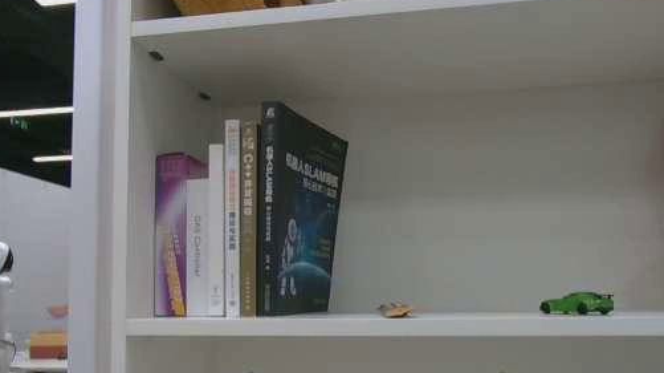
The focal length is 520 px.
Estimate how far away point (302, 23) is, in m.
0.57
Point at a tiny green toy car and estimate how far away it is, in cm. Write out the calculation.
Pixel: (575, 301)
Edges: (541, 303), (614, 303)
Size in pixels = 614 - 541 = 73 px
True size: about 7.6 cm
Depth = focal length * true size / size in pixels = 520 * 7.6 / 73 = 54.1 cm
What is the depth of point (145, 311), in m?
0.62
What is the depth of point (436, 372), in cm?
76.3
